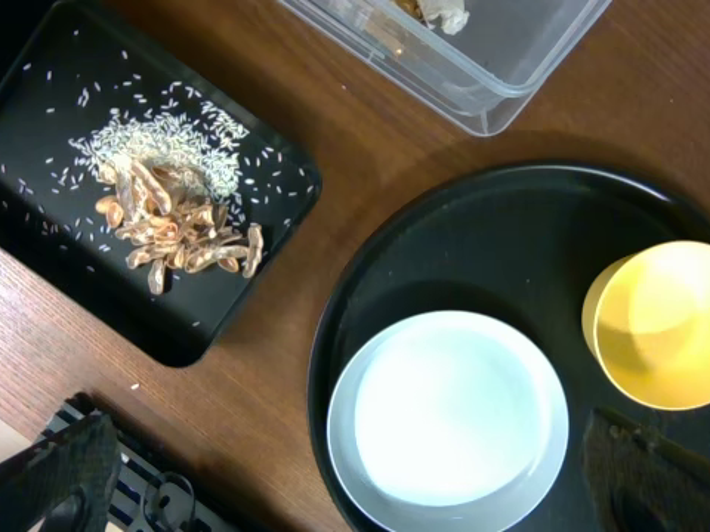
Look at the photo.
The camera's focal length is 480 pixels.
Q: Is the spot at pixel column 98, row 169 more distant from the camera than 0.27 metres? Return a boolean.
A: true
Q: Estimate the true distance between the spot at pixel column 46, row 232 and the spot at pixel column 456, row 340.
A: roughly 0.340 metres
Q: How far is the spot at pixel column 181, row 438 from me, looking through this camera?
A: roughly 0.397 metres
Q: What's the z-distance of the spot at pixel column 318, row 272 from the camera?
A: roughly 0.387 metres
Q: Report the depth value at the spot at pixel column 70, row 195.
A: roughly 0.382 metres
